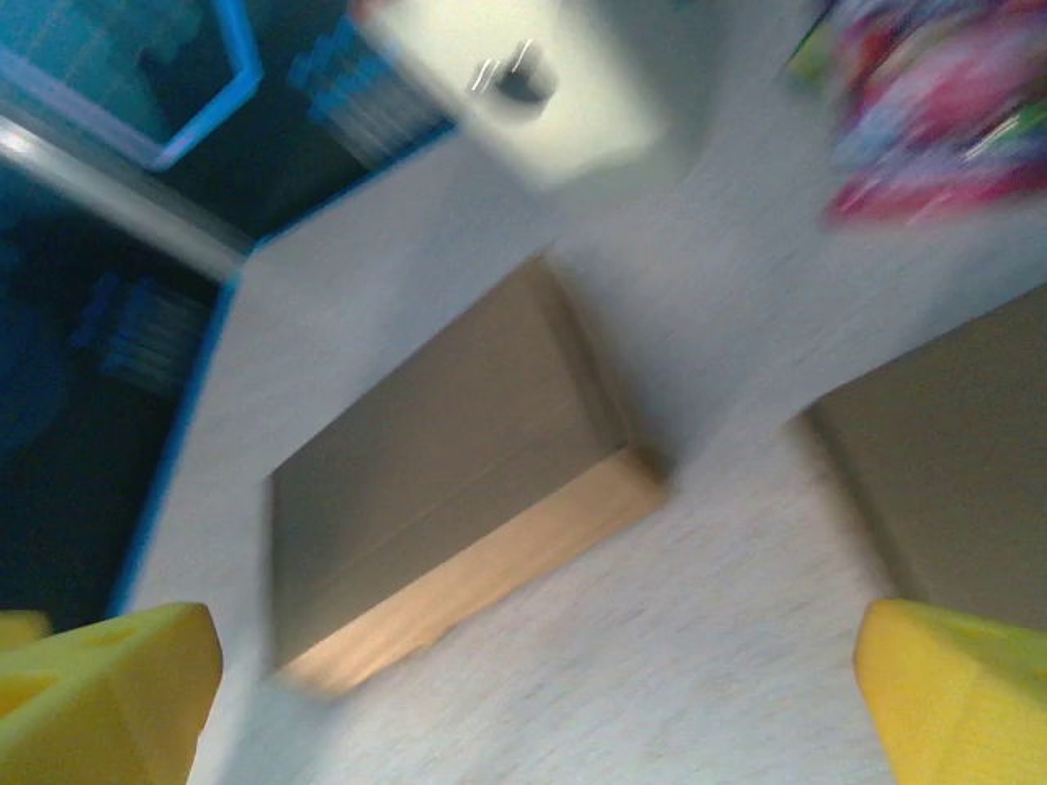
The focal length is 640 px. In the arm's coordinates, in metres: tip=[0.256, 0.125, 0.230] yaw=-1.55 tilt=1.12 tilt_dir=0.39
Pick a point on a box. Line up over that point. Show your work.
Box: pixel (488, 462)
Where the gripper would land: (884, 719)
Offset right in the image ≈ -0.153 m
Offset up in the image ≈ 0.133 m
Image right, in the arm's axes = (cos(yaw), sin(yaw)) = (cos(-1.55), sin(-1.55)) = (0.021, -1.000)
Image up, in the arm's axes = (-sin(yaw), cos(yaw)) = (1.000, 0.021)
Move = offset right × image right + offset up × image up = -0.153 × (0.021, -1.000) + 0.133 × (1.000, 0.021) = (0.130, 0.156) m
New position = tip + move = (0.256, 0.125) + (0.130, 0.156) = (0.386, 0.281) m
Distance to move = √(0.130² + 0.156²) = 0.203 m
Lined up before moving (within 0.02 m)? 0.203 ≥ 0.02, so no
